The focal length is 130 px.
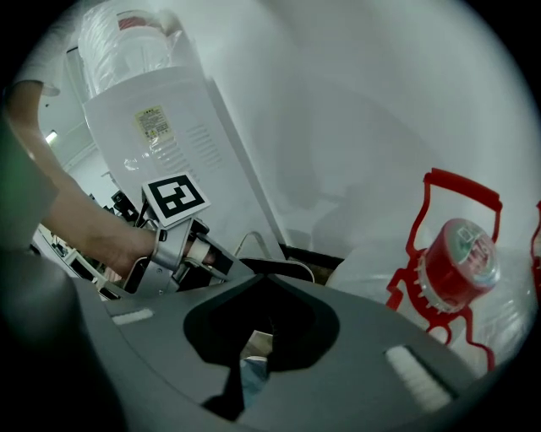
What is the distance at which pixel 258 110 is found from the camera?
0.777ft

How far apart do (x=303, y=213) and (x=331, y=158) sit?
0.189 metres

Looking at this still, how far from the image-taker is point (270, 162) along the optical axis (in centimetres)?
32.1

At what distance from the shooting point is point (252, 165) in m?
0.362

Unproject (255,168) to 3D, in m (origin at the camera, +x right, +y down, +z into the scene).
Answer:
(-0.044, -0.135, 0.361)

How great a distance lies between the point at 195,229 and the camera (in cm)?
13.4

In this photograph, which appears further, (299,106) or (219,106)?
(219,106)

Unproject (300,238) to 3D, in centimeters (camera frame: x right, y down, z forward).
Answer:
(11.7, 9.5, 49.1)

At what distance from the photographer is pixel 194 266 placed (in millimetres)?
128

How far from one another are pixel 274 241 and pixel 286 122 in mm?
414

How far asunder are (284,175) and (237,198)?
14.4 centimetres

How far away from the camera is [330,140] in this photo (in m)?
0.210

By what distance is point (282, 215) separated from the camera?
1.477 feet

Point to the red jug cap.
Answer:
[461, 252]

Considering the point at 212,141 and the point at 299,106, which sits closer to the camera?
the point at 299,106

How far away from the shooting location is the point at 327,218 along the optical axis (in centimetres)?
34.9

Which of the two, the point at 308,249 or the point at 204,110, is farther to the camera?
the point at 308,249

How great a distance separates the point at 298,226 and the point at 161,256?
0.405 meters
